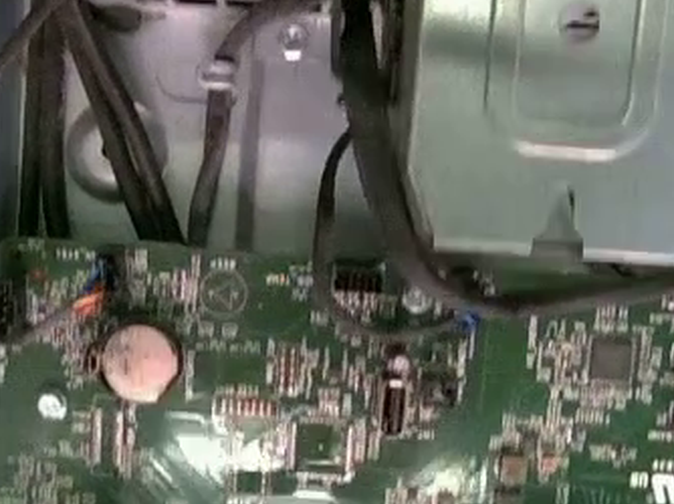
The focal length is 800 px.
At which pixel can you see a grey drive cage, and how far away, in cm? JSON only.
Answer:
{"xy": [582, 21], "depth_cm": 12.4}

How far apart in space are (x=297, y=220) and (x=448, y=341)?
0.052m

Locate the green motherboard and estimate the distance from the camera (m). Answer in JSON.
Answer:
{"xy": [297, 384], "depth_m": 0.209}

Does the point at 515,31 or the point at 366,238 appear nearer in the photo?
the point at 515,31

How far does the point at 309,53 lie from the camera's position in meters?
0.215

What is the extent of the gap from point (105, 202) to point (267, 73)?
2.24 inches

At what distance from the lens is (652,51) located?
12.5 centimetres

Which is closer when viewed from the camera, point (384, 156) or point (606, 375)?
point (384, 156)

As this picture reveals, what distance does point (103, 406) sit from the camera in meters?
0.207

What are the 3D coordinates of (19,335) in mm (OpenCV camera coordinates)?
(-77, 20, 189)

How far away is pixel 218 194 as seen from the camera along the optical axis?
0.219 metres

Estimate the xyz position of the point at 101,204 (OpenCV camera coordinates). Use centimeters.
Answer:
(-6.5, -1.3, 21.8)

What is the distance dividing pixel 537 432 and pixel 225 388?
0.274 feet

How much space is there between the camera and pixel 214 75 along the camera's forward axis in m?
0.213

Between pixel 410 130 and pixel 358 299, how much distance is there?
0.090m

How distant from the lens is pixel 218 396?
208 mm

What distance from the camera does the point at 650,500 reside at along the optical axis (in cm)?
21.7

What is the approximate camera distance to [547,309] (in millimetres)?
202
